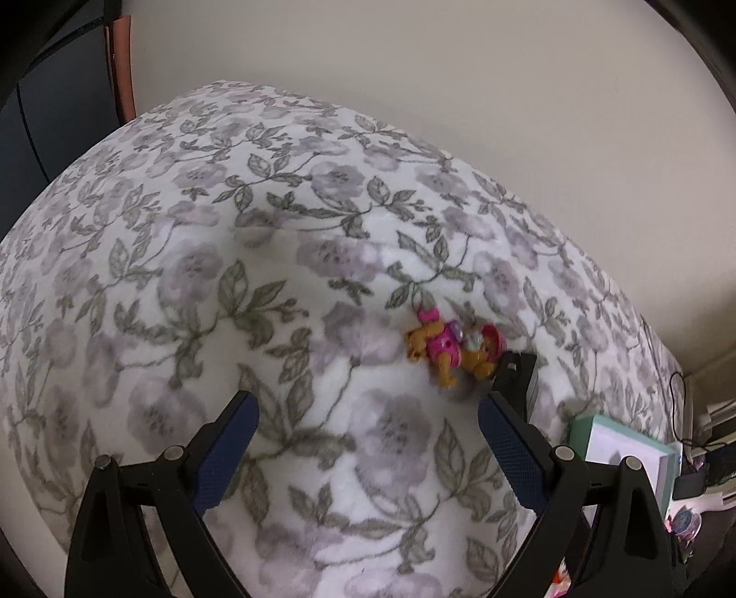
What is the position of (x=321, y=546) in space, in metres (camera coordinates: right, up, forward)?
(-0.030, -0.150, 0.137)

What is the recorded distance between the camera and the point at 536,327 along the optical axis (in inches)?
9.77

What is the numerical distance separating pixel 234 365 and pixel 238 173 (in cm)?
22.2

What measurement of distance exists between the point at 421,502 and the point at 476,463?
52 mm

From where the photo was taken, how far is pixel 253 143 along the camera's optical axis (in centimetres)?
29.9

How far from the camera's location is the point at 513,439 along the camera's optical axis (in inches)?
3.13

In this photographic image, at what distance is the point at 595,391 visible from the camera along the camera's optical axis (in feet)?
0.76

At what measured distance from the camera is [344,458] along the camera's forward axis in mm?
168

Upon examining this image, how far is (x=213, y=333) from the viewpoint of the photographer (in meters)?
0.19

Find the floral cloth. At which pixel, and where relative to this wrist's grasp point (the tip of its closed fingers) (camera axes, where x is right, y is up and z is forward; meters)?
(275, 275), offset (-0.073, 0.067, 0.087)

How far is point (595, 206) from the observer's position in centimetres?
29.7

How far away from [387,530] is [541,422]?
0.16m

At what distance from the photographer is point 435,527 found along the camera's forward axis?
0.507 feet

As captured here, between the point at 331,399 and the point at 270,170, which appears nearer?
the point at 331,399

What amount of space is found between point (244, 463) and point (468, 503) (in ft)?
0.53

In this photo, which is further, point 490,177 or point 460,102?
point 490,177

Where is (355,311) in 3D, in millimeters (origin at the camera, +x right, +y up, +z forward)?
(-9, 4, 217)

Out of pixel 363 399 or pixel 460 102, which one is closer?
pixel 363 399
